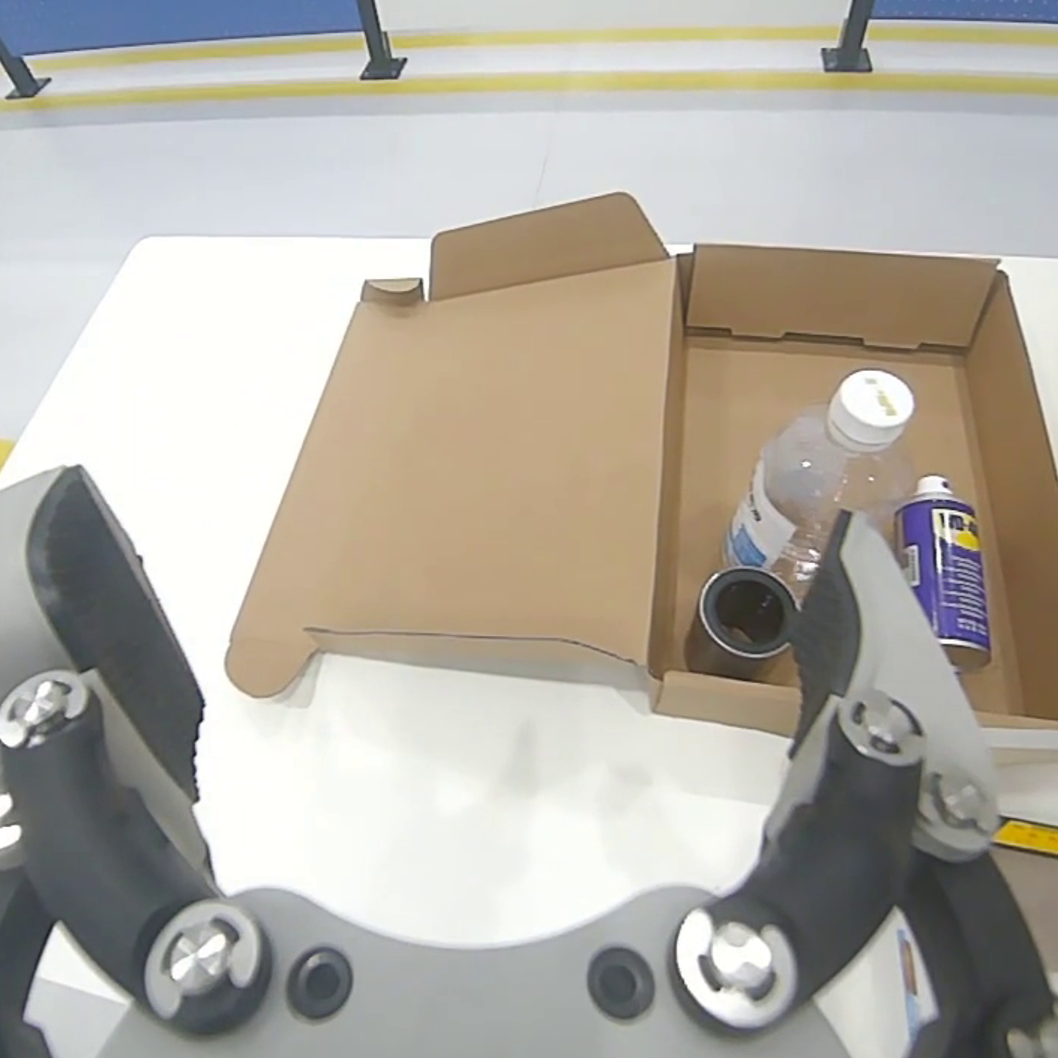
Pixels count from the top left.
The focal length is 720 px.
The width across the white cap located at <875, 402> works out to 1 inch.
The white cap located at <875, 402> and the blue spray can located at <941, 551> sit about 6 inches from each other.
